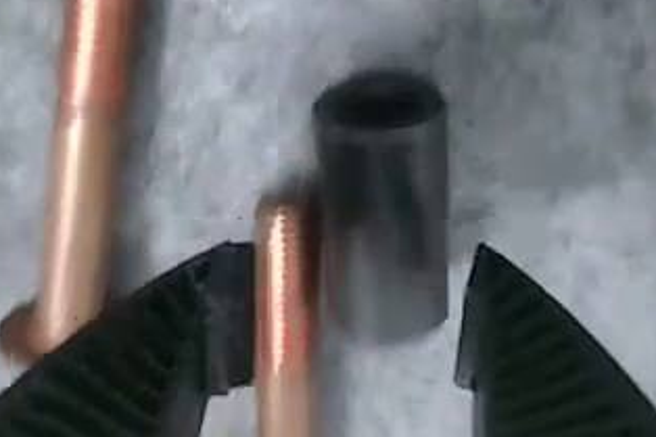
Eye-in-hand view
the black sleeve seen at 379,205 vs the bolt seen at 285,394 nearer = black sleeve
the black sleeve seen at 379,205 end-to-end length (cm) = 4
